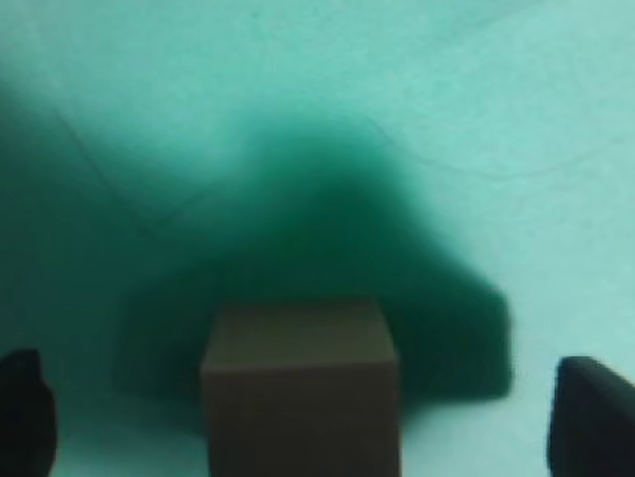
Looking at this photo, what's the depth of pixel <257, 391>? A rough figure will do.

roughly 0.11 m

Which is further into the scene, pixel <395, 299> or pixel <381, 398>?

pixel <395, 299>

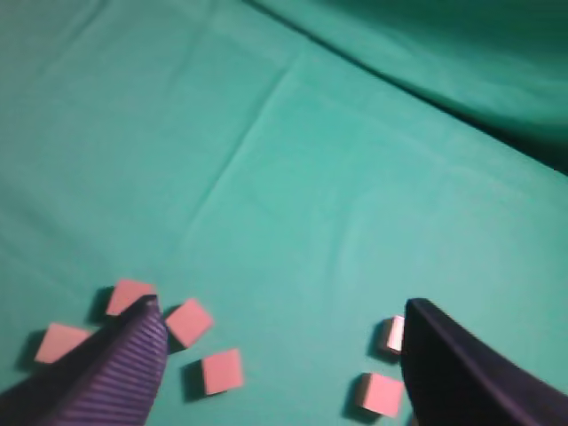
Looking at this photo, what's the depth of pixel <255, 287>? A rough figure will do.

roughly 0.43 m

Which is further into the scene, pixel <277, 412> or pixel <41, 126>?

pixel <41, 126>

